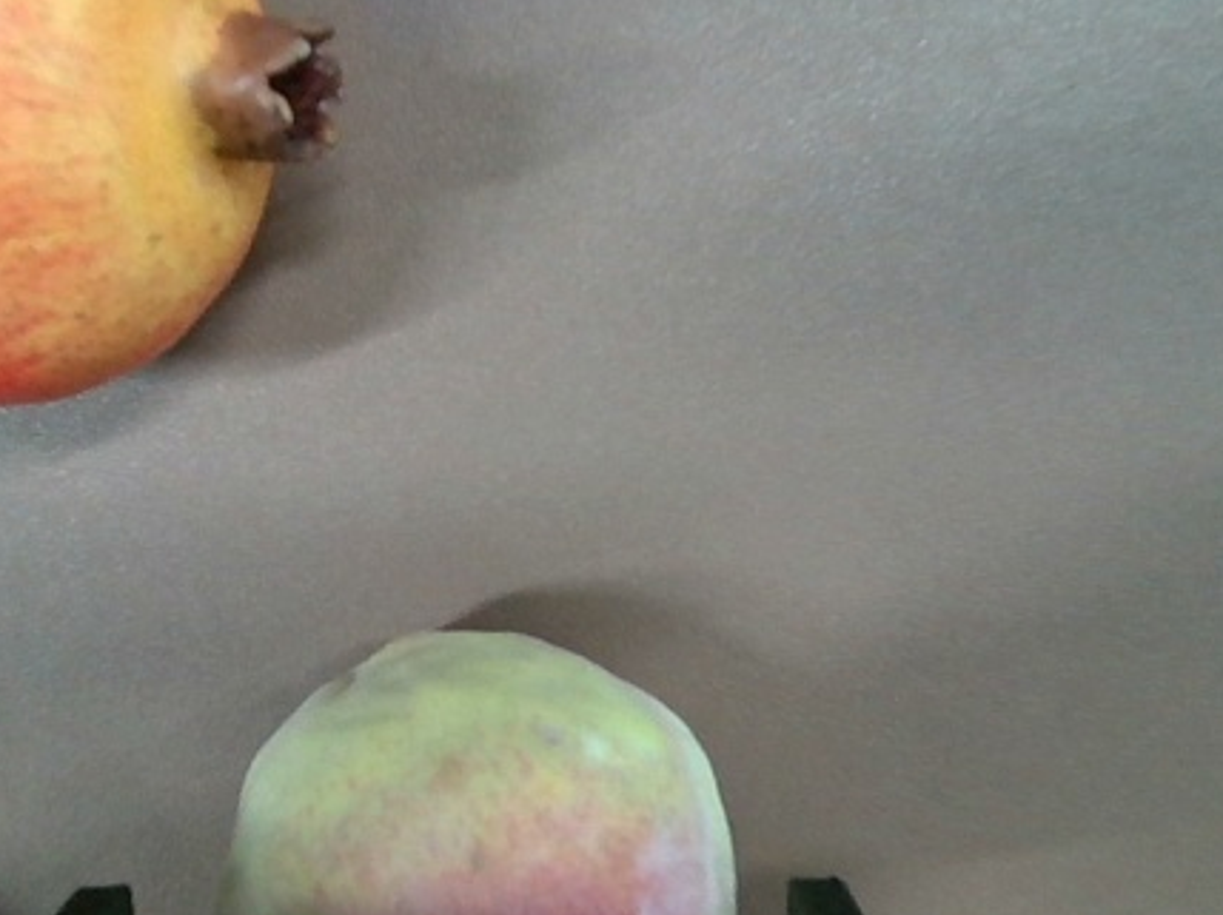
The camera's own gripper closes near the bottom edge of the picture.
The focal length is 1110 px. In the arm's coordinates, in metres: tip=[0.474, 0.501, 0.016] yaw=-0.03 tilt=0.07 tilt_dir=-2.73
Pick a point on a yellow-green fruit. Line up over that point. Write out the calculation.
Yellow-green fruit: pixel (477, 907)
Spot straight below the gripper: (464, 901)
Gap right in the image ≈ 0.007 m
Gap up in the image ≈ 0.023 m
Image right, in the arm's axes = (cos(yaw), sin(yaw)) = (cos(-0.03), sin(-0.03)) = (1.000, -0.030)
Image up, in the arm's axes = (-sin(yaw), cos(yaw)) = (0.030, 1.000)
Move = gap right * image right + gap up * image up = 0.007 * (1.000, -0.030) + 0.023 * (0.030, 1.000) = (0.008, 0.023) m
Goal = tip + move = (0.474, 0.501) + (0.008, 0.023) = (0.482, 0.524) m
Distance to move = sqrt(0.008^2 + 0.023^2) = 0.024 m
Lined up already (within 0.02 m)? 0.024 >= 0.02, so no
